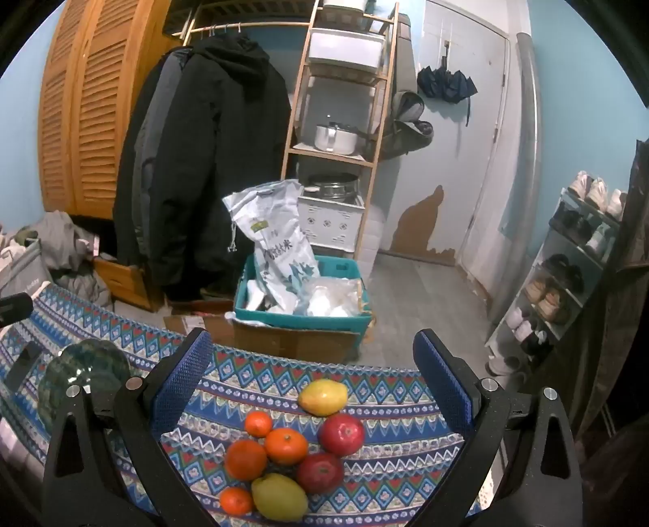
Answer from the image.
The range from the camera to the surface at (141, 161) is 52.0 centimeters.
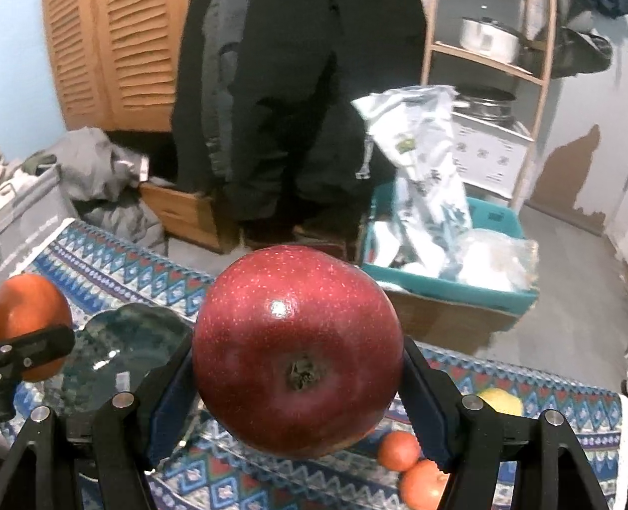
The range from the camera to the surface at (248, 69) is 45.9 centimeters.
